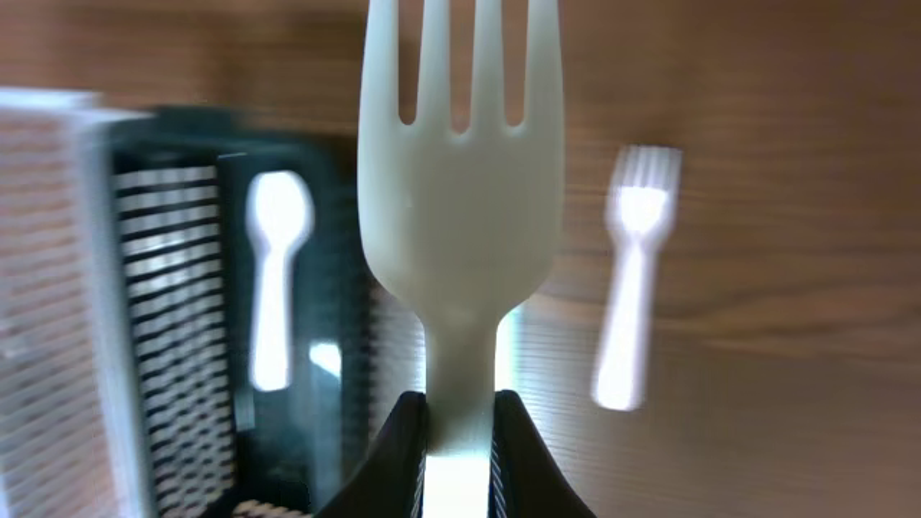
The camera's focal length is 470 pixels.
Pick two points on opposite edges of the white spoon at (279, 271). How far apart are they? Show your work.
True size ≈ 15.7 cm
Edges: (279, 171), (279, 389)
Size in pixels = 389 - 171 = 218 px
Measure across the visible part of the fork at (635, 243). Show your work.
True size ≈ 16.2 cm
Edges: (615, 409), (648, 145)
Size in pixels = √((648 - 615)² + (409 - 145)²) = 266 px
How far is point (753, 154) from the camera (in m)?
0.244
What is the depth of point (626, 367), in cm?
28.6
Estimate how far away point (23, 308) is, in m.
0.310
